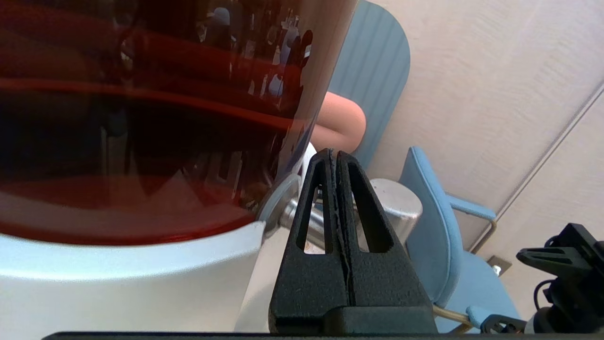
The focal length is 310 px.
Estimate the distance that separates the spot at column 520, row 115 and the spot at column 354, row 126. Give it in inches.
Around 22.1 in, point to point.
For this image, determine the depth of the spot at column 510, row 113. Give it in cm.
103.4 cm.
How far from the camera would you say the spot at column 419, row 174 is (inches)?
The spot at column 419, row 174 sits about 31.8 in away.
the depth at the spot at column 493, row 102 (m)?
Roughly 1.027 m from the viewpoint.
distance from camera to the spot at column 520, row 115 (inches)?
40.7 in.
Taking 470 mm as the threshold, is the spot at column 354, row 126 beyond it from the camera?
yes
